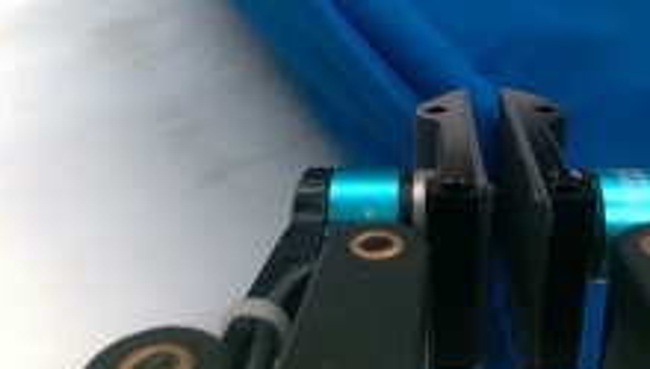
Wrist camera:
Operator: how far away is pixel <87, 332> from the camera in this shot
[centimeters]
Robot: 16.2 cm
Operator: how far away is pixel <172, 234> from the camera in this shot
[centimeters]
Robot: 17.9 cm
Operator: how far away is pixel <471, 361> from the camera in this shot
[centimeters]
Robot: 8.9 cm
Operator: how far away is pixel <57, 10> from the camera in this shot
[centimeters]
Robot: 22.6 cm
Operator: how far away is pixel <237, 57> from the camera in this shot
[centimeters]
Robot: 21.9 cm
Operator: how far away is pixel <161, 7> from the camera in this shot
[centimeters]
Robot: 23.1 cm
